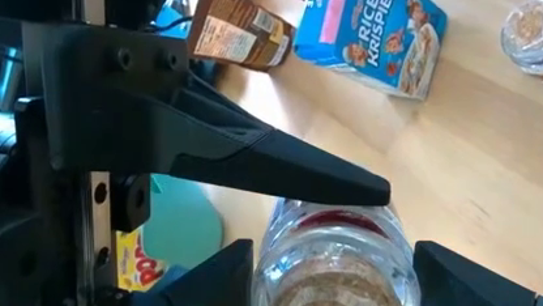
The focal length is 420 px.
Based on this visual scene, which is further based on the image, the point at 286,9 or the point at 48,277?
the point at 286,9

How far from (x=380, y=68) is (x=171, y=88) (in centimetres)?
21.4

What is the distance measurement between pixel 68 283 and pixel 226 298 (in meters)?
0.070

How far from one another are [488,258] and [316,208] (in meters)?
0.242

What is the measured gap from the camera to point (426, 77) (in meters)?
0.340

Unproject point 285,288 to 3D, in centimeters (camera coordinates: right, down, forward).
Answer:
(0.3, 2.8, 8.7)

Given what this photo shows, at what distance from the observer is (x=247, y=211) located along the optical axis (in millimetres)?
500

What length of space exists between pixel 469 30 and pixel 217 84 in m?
0.347

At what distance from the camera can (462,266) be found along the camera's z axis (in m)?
0.085

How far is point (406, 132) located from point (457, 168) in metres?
0.056

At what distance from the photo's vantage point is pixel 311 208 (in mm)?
108

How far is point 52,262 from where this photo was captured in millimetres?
118

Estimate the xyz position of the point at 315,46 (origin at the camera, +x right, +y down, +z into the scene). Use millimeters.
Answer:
(29, -69, 280)

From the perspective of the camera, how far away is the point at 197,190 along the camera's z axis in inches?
21.95

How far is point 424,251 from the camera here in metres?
0.095

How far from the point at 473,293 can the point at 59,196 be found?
0.106 metres

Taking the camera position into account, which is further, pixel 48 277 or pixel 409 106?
pixel 409 106

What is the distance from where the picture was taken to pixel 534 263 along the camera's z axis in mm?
268

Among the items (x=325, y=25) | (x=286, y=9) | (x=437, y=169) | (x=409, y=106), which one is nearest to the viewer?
(x=325, y=25)

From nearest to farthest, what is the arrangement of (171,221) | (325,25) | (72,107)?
(72,107)
(325,25)
(171,221)

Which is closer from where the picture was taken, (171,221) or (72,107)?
(72,107)

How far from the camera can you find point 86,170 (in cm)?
9.7

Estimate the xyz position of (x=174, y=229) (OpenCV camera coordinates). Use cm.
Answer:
(-10.7, 8.5, 46.8)
